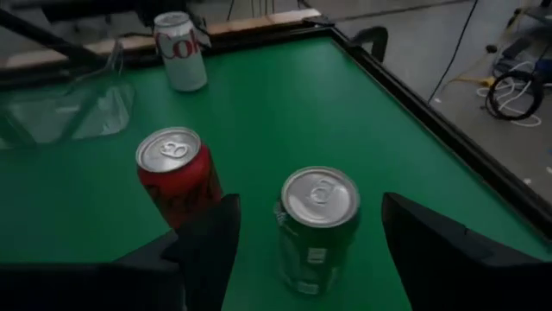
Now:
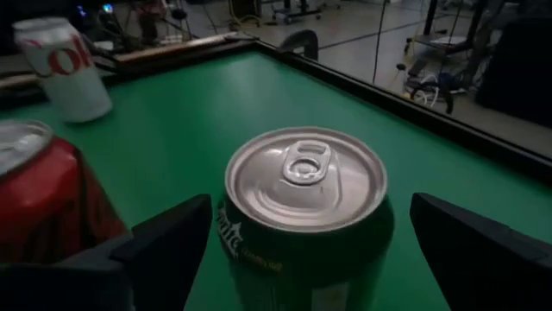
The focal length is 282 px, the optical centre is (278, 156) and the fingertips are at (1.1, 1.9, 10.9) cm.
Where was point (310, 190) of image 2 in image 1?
[319, 205]
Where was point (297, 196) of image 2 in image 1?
[313, 207]
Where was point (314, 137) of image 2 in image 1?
[330, 176]
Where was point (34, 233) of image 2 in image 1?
[190, 190]
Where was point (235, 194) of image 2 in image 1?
[284, 198]
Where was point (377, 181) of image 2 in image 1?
[352, 204]
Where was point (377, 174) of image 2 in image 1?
[353, 204]
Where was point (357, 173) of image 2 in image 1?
[344, 198]
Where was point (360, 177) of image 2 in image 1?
[345, 201]
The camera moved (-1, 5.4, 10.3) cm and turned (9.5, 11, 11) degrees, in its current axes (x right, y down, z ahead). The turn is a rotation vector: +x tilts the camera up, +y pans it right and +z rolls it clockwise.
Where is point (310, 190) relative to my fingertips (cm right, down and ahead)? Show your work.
In image 1: (319, 205)
Lens distortion: small
Corrected for the turn = (319, 205) rotated by (-9.5, -11, -11) degrees = (279, 250)
Disparity in y = 250 - 190 = 60 px
Pixels from centre = 250 - 156 = 94 px
Depth = (focal length * move down - pixels from centre * move ahead) / disparity = (282 * 5.4 - 94 * 10.3) / 60 = (1522.8 - 968.2) / 60 = 554.6 / 60 = 9.2 cm
Right of the camera = (x - centre x) * depth / focal length = (310 - 278) * 9.2 / 282 = 1.0 cm
Down from the camera = (y - centre y) * depth / focal length = (190 - 156) * 9.2 / 282 = 1.1 cm
From the fingertips = (right, down, depth) - fingertips = (1.0, 1.1, 9.2) - (1.1, 1.9, 10.9) = (-0.1, -0.8, -1.7) cm
Between the fingers? maybe
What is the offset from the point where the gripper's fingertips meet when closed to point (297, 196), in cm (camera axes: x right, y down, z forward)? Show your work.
In image 1: (313, 207)
Lens distortion: small
Corrected for the turn = (313, 207) rotated by (-9.5, -11, -11) degrees = (273, 254)
Disparity in y = 254 - 196 = 58 px
Pixels from centre = 254 - 156 = 98 px
Depth = (focal length * move down - pixels from centre * move ahead) / disparity = (282 * 5.4 - 98 * 10.3) / 58 = (1522.8 - 1009.4) / 58 = 513.4 / 58 = 8.9 cm
Right of the camera = (x - centre x) * depth / focal length = (297 - 278) * 8.9 / 282 = 0.6 cm
Down from the camera = (y - centre y) * depth / focal length = (196 - 156) * 8.9 / 282 = 1.3 cm
From the fingertips = (right, down, depth) - fingertips = (0.6, 1.3, 8.9) - (1.1, 1.9, 10.9) = (-0.5, -0.6, -2.0) cm
Between the fingers? maybe
